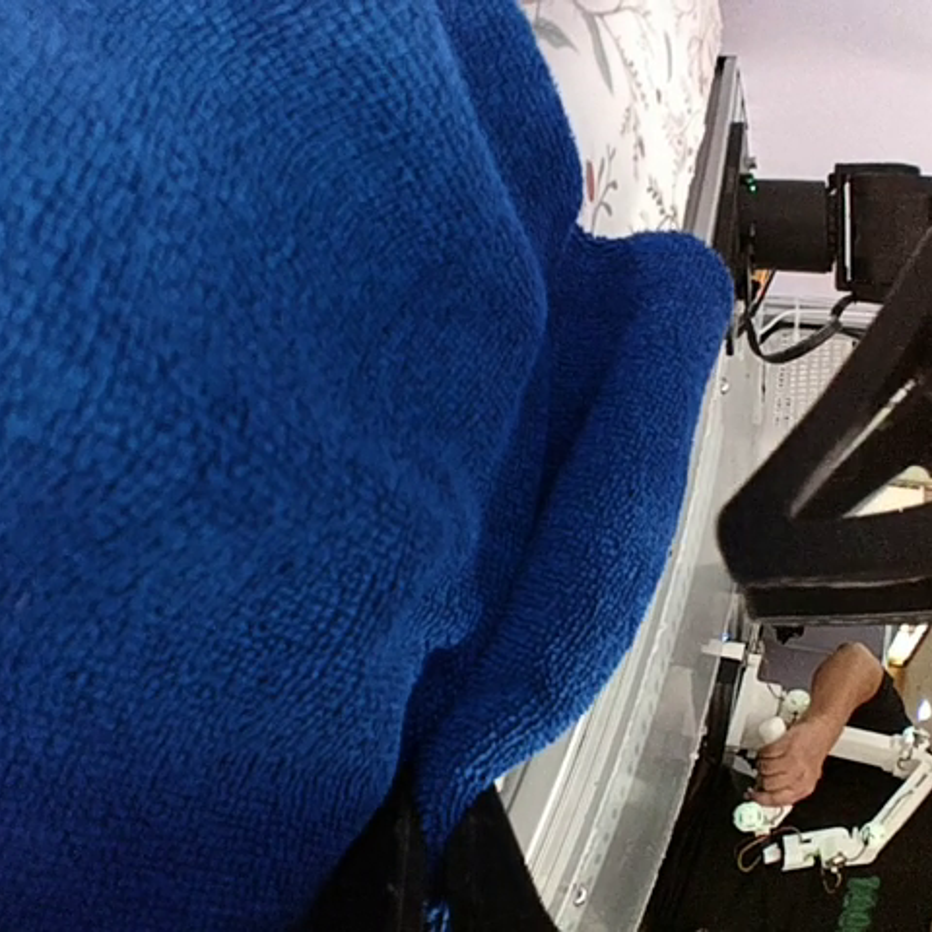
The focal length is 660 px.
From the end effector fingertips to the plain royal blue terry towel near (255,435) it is 6 centimeters.
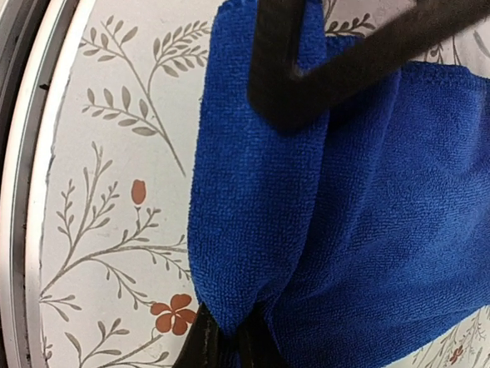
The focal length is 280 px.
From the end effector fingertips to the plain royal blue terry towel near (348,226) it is 5 centimeters.
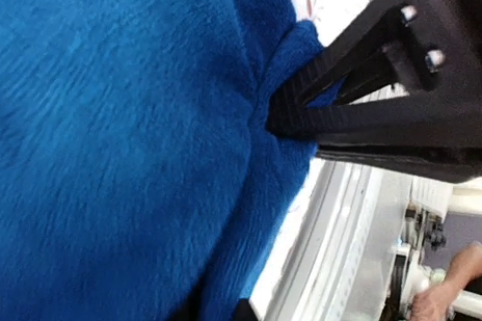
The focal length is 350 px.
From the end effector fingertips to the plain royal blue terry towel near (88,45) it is 8 centimeters.
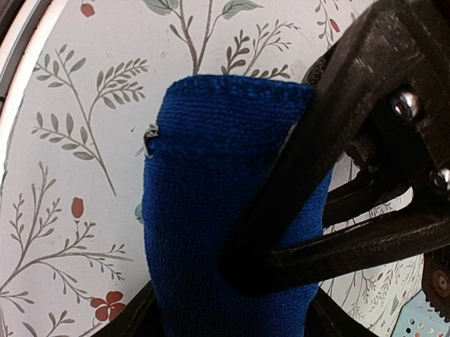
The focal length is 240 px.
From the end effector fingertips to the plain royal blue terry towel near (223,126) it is 7 centimeters.
